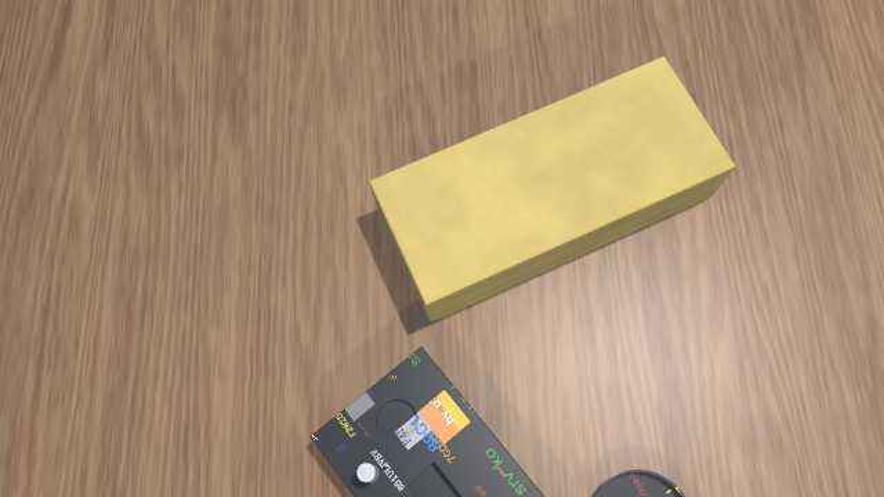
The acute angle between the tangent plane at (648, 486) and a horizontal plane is 0 degrees.
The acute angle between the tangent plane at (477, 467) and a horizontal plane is 0 degrees.
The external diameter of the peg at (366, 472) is 0.009 m.
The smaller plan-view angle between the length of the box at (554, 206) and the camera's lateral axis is 24 degrees.
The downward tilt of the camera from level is 71 degrees.
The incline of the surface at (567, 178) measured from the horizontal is 0 degrees.
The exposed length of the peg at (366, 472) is 0.015 m.
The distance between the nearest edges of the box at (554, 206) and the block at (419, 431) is 0.016 m.
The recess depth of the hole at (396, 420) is 0.003 m.
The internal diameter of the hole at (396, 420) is 0.021 m.
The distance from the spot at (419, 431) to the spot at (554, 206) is 0.132 m.
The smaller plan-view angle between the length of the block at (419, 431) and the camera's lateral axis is 51 degrees.
